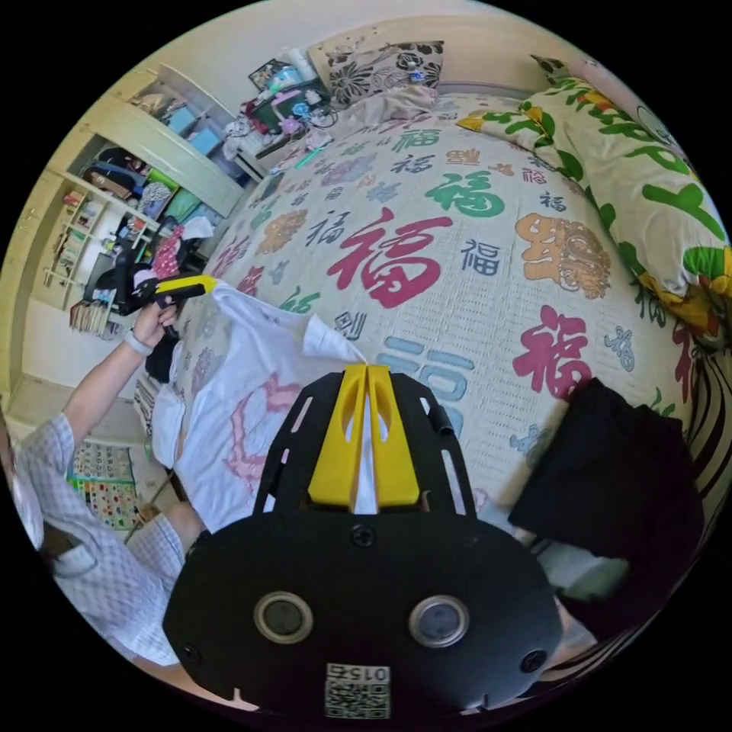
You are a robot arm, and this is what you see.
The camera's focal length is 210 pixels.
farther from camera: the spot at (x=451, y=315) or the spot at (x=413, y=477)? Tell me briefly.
The more distant is the spot at (x=451, y=315).
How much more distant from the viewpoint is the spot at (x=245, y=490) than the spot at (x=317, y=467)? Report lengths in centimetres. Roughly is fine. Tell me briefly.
31 centimeters.
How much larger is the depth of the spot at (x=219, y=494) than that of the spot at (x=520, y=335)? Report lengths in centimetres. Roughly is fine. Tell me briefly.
Around 18 centimeters, I think.
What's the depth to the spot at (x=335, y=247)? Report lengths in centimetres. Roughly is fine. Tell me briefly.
Approximately 40 centimeters.
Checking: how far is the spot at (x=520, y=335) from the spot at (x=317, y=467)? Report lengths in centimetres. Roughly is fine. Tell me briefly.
Approximately 29 centimeters.
